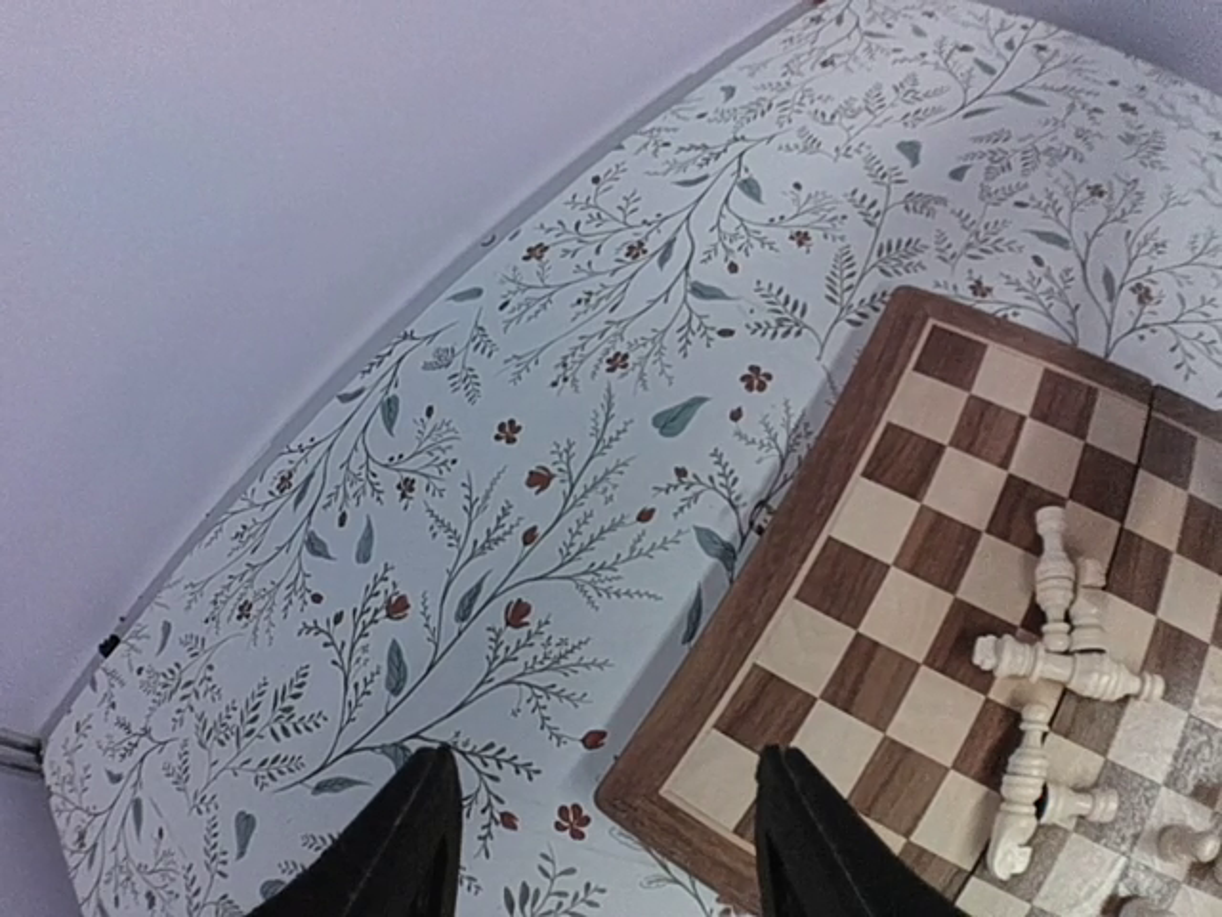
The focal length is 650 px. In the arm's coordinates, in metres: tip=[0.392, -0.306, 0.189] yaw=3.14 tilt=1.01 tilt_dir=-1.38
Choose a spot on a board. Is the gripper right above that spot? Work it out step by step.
Board: pixel (969, 421)
Spot straight below the gripper: (732, 786)
Error right in the picture ~ 0.120 m
Error up in the picture ~ 0.140 m
Picture right, in the arm's axes = (cos(yaw), sin(yaw)) = (cos(3.14), sin(3.14)) = (-1.000, 0.002)
Picture up, in the arm's axes = (-sin(yaw), cos(yaw)) = (-0.002, -1.000)
Move = error right * picture right + error up * picture up = 0.120 * (-1.000, 0.002) + 0.140 * (-0.002, -1.000) = (-0.120, -0.140) m
Target = tip + move = (0.392, -0.306) + (-0.120, -0.140) = (0.272, -0.446) m
Distance to move = sqrt((-0.120)**2 + (-0.140)**2) = 0.184 m
Lined up (within 0.02 m)? 0.184 >= 0.02, so no
